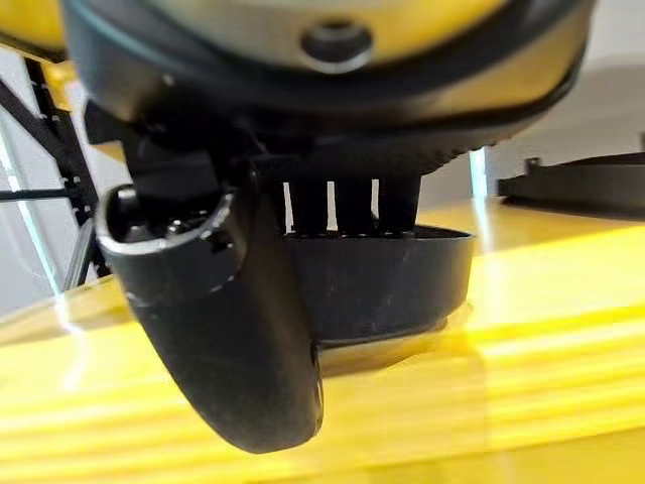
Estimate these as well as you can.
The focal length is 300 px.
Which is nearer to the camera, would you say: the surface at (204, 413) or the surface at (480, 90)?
the surface at (480, 90)
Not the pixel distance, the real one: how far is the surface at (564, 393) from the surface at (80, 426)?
20.4 centimeters
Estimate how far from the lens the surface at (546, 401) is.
11.6 centimeters
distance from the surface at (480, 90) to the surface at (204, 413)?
9.3 centimeters
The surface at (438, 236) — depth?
11.5 centimeters
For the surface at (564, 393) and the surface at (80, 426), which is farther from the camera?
the surface at (80, 426)
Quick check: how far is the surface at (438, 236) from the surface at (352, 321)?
5.1 centimeters
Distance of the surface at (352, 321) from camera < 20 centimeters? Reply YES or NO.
YES
